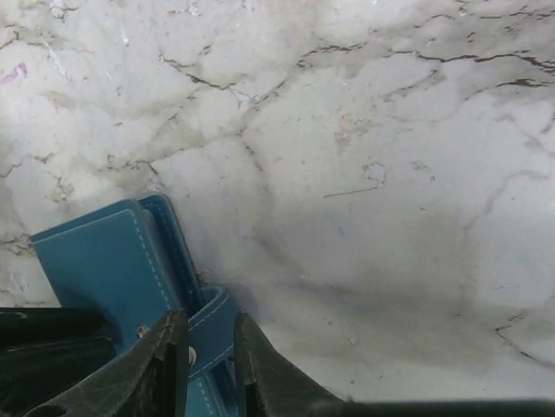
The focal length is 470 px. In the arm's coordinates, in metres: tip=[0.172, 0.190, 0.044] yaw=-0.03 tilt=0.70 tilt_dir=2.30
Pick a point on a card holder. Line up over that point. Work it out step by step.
Card holder: at (113, 254)
Going straight down, the gripper lands at: (255, 283)
Error right in the image ≈ -0.050 m
Error up in the image ≈ 0.009 m
Image right, in the arm's axes = (cos(yaw), sin(yaw)) = (cos(-0.03), sin(-0.03)) = (1.000, -0.030)
Image up, in the arm's axes = (-sin(yaw), cos(yaw)) = (0.030, 1.000)
Move = error right × image right + error up × image up = -0.050 × (1.000, -0.030) + 0.009 × (0.030, 1.000) = (-0.050, 0.010) m
New position = tip + move = (0.172, 0.190) + (-0.050, 0.010) = (0.122, 0.200) m
Distance to move = √((-0.050)² + 0.010²) = 0.051 m
Lined up before moving (within 0.02 m)? 0.051 ≥ 0.02, so no
